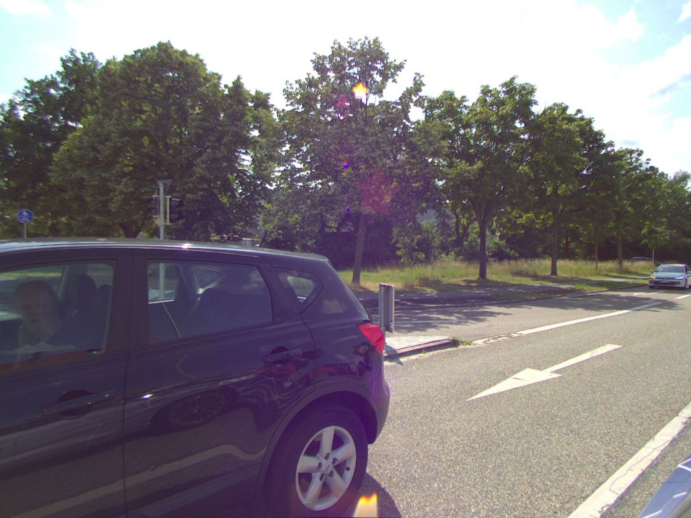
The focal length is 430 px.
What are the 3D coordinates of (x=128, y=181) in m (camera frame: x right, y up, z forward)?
(-9.59, 3.28, 18.99)

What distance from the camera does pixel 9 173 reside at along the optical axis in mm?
28426

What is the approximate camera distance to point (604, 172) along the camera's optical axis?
2930cm

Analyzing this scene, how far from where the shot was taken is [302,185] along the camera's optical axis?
17702 mm

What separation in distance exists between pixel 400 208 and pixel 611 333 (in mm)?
12144

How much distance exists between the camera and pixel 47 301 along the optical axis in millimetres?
1926

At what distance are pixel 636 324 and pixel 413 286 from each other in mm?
10591

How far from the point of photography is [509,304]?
1527 cm

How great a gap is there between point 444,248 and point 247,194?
37.1m

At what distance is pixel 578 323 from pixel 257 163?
17.9 meters

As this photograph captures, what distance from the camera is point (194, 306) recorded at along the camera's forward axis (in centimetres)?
337

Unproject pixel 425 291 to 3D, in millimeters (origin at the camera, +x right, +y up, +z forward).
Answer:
(3415, -1320, 18301)

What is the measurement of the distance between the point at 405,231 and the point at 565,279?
46.6 ft

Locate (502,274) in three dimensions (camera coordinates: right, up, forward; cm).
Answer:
(1015, -95, 2770)

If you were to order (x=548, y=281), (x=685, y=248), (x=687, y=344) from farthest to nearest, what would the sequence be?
1. (x=685, y=248)
2. (x=548, y=281)
3. (x=687, y=344)

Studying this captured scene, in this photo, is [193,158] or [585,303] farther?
[193,158]

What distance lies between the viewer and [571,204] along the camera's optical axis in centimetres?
3300

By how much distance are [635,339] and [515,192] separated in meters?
19.1

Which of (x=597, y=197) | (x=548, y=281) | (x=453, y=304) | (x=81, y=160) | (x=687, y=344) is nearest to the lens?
(x=687, y=344)

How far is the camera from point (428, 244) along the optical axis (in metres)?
48.2

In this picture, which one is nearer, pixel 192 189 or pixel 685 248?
pixel 192 189

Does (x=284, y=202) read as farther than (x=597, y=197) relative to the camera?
No

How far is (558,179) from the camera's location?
81.8 feet
